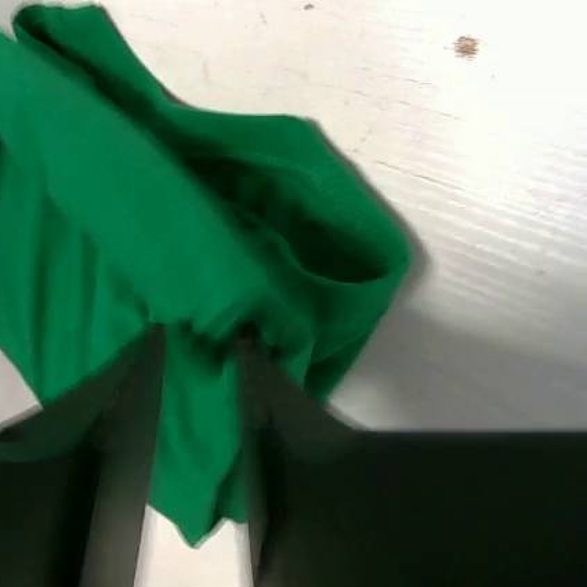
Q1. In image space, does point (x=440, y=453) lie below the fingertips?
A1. Yes.

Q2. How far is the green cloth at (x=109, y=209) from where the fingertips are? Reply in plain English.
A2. The distance separating the green cloth at (x=109, y=209) from the fingertips is 7.4 cm.

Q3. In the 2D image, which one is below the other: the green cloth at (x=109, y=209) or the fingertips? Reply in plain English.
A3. The fingertips appear below the green cloth at (x=109, y=209) in the 2D image.

